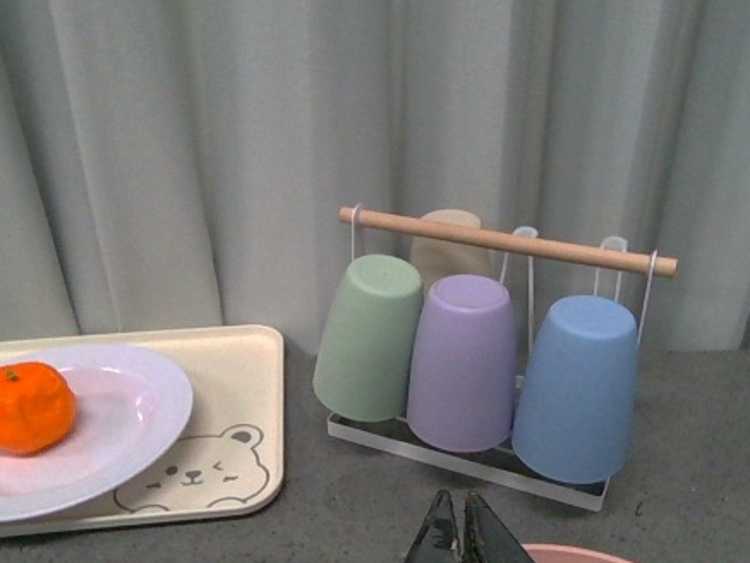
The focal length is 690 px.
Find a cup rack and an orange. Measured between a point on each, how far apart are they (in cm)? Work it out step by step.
Cup rack: pixel (495, 466), depth ≈ 52.3 cm
Orange: pixel (23, 402), depth ≈ 52.3 cm
Offset in the image plane ≈ 36.6 cm
Depth offset = 52.3 - 52.3 = 0.0 cm
Total distance = √(offset in the image plane² + depth offset²) = √(36.6² + 0.0²) = 36.6 cm
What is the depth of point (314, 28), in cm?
53.1
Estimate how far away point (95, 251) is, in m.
0.653
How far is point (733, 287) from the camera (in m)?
0.674
